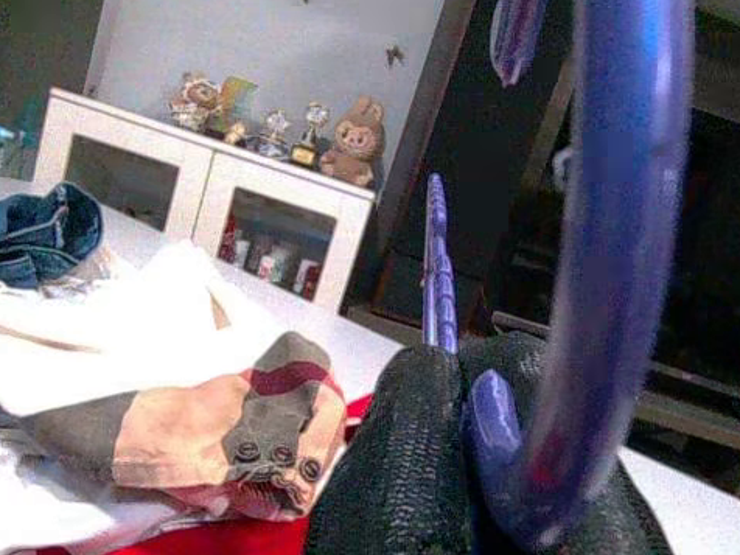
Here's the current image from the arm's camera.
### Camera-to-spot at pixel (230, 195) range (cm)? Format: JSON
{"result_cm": 147.0}

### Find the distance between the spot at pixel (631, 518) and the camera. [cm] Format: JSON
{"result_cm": 5.9}

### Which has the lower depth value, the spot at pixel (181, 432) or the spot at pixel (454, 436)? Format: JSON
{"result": "spot at pixel (454, 436)"}

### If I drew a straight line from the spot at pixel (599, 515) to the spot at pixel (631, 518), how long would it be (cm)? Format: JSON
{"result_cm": 0.4}

